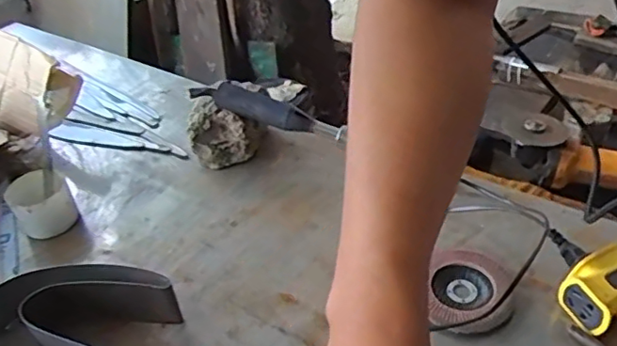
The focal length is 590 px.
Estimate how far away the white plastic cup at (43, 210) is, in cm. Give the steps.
Edge pixels: (25, 173), (60, 234)
Physical size: about 8.0 cm
Size in pixels = sqrt((60 - 25)^2 + (234 - 173)^2) = 70 px
Distance from the camera = focal length * physical size / size in pixels = 590 * 8.0 / 70 = 67.4 cm
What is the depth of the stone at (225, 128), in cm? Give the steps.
Edge pixels: (189, 115), (256, 152)
Physical size: about 9.7 cm
Size in pixels = sqrt((256 - 189)^2 + (152 - 115)^2) = 77 px
Distance from the camera = focal length * physical size / size in pixels = 590 * 9.7 / 77 = 74.3 cm
